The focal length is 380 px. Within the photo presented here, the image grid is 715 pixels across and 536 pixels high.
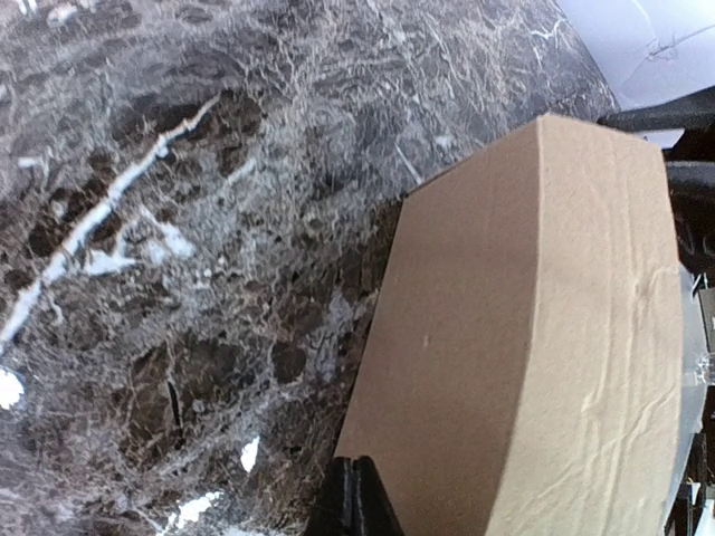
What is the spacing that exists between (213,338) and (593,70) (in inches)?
22.65

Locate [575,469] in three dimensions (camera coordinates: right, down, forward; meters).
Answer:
(0.056, 0.049, 0.074)

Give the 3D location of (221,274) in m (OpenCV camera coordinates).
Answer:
(-0.050, 0.002, 0.145)

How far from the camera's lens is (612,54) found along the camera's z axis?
45.3cm

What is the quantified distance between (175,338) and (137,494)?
0.06m

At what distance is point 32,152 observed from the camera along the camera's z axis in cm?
11.3

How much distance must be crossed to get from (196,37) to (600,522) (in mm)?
239

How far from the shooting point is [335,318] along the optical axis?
0.544 ft

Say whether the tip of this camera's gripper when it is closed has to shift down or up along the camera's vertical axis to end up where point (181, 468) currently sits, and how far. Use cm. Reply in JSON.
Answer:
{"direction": "down", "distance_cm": 2.2}

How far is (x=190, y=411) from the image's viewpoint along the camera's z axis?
5.13 inches

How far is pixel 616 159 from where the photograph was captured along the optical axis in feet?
0.34

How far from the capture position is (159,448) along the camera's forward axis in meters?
0.12

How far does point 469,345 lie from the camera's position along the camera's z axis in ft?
0.36

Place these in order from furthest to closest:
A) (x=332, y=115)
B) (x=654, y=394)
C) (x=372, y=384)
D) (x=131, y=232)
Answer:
1. (x=332, y=115)
2. (x=372, y=384)
3. (x=131, y=232)
4. (x=654, y=394)

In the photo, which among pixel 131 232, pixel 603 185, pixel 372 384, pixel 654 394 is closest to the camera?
pixel 654 394

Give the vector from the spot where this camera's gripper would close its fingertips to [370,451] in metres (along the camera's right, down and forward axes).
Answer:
(0.006, 0.014, 0.039)

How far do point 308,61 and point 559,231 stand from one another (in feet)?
0.50

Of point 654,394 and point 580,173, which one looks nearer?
point 654,394

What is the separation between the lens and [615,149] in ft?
0.35

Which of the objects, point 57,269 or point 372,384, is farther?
point 372,384

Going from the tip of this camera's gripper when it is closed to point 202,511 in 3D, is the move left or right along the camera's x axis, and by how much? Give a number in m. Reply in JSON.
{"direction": "left", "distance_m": 0.060}

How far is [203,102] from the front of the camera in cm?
15.2

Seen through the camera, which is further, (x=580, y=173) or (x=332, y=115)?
(x=332, y=115)

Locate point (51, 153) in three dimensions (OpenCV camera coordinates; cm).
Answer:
(-11.9, -4.6, 11.7)

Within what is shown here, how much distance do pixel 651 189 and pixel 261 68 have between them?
6.92 inches

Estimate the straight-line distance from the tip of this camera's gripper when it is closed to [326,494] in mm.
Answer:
18

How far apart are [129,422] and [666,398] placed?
0.572ft
